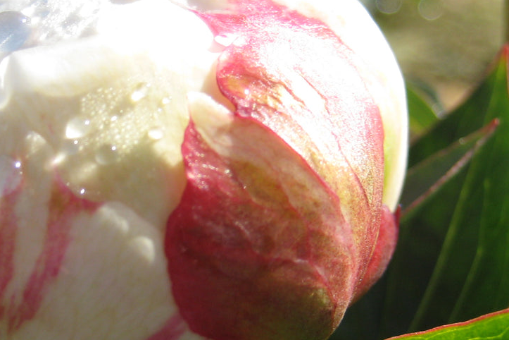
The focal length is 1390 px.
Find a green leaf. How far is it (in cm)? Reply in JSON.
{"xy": [450, 226], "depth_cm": 11.4}
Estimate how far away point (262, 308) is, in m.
0.083
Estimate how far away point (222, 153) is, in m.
0.082
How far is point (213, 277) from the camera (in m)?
0.082
